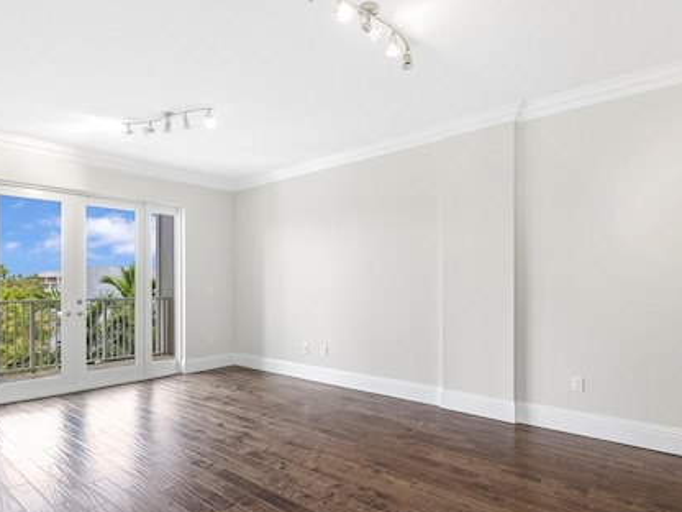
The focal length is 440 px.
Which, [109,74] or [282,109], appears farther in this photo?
[282,109]

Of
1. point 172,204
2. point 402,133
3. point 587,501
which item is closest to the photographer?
point 587,501

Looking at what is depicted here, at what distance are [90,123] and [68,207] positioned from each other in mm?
1282

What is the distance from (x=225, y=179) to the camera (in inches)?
257

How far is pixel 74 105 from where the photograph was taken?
12.3 ft

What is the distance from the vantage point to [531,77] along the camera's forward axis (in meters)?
3.63

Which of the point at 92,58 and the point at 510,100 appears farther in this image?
the point at 510,100

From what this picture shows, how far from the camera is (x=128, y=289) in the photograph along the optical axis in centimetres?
557

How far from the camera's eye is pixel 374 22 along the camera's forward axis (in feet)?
9.08

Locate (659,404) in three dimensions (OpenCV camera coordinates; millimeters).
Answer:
(2343, 1112, 3434)

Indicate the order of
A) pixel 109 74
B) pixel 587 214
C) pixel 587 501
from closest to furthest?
pixel 587 501 → pixel 109 74 → pixel 587 214

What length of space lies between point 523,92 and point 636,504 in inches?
121

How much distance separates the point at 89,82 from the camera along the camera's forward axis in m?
3.34

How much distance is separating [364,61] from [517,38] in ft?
3.21

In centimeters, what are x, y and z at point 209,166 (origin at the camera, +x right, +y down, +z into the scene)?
(-177, -117, 582)

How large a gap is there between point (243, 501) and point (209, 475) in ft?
1.45

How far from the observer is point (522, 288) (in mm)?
4101

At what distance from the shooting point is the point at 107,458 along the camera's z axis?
2983 millimetres

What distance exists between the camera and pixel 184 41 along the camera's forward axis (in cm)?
286

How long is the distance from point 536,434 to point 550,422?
0.23 meters

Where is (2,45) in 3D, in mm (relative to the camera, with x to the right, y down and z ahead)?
(-2196, -1357, 2775)

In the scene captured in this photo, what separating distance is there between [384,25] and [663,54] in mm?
2009
